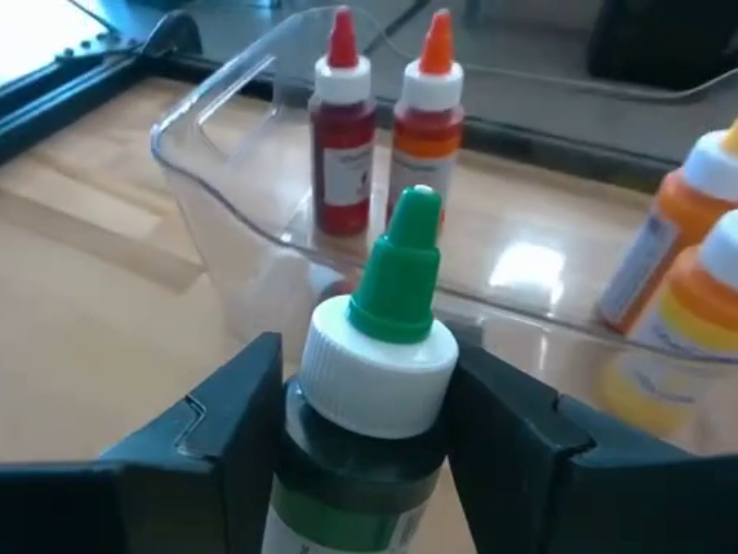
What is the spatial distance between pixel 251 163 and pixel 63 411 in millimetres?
210

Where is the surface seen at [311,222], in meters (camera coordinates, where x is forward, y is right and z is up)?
(0.312, -0.037, 0.034)

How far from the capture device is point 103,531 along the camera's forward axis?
0.033 m

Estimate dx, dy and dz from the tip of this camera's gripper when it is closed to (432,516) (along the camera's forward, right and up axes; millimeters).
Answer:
(86, 24, -74)

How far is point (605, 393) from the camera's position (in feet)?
0.724

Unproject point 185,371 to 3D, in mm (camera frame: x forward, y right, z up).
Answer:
(232, -88, -45)

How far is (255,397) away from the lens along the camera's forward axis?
0.074 metres

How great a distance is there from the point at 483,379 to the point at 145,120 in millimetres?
402

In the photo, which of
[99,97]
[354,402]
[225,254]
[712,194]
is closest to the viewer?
[354,402]

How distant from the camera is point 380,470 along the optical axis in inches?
3.26

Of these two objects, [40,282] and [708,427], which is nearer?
[708,427]

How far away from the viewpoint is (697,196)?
193 millimetres

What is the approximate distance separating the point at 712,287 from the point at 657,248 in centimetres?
4.9

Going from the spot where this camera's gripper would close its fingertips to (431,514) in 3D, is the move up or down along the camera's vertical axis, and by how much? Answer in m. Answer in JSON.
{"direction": "down", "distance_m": 0.073}

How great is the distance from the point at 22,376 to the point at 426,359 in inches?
8.98

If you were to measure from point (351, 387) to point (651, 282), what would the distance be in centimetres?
18.3

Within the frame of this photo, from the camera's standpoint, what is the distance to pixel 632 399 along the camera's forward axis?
0.679 ft

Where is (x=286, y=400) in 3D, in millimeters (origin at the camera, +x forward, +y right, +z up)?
(91, -15, -23)

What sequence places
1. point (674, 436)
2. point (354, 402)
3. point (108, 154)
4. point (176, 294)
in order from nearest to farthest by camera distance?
point (354, 402), point (674, 436), point (176, 294), point (108, 154)

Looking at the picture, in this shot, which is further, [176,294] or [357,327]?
[176,294]

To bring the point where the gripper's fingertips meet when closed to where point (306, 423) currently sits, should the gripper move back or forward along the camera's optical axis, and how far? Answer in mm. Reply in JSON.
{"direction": "back", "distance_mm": 23}

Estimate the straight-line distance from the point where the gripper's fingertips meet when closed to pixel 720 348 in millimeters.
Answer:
129

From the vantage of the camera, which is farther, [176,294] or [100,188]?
[100,188]

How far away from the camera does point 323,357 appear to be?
0.084m

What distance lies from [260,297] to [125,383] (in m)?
0.080

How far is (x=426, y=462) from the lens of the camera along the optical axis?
0.088m

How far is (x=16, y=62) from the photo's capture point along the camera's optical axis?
473 mm
